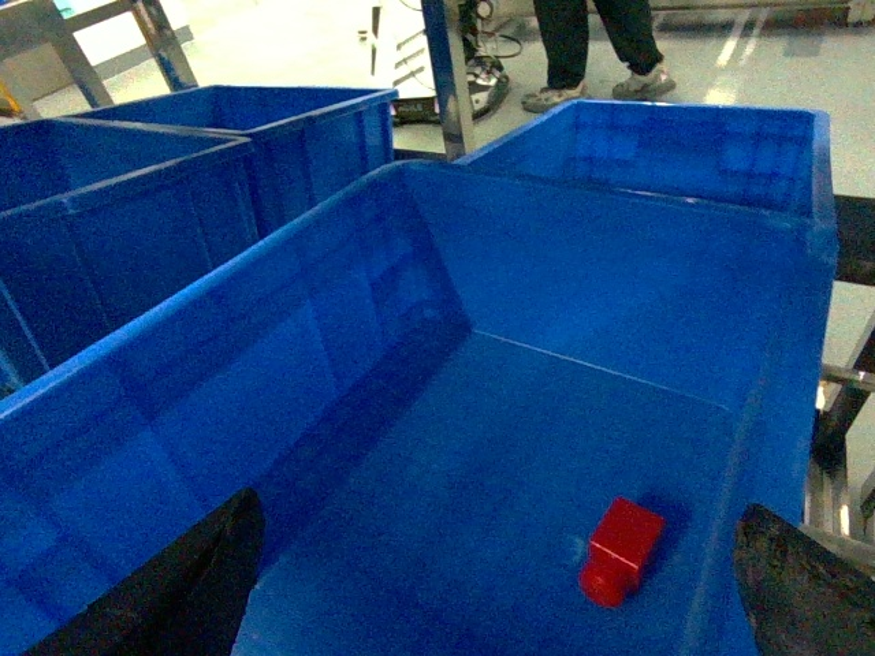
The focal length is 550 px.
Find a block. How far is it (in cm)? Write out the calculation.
Location: (622, 548)
Edges: (596, 604), (639, 505)
Span in pixels = √((639 − 596)² + (604 − 505)²) = 108 px
Real span ≈ 6.1 cm
Distance = focal length × real span / span in pixels = 550 × 6.1 / 108 = 31.1 cm
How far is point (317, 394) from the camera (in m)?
0.434
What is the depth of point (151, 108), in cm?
92.3
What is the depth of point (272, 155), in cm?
70.4
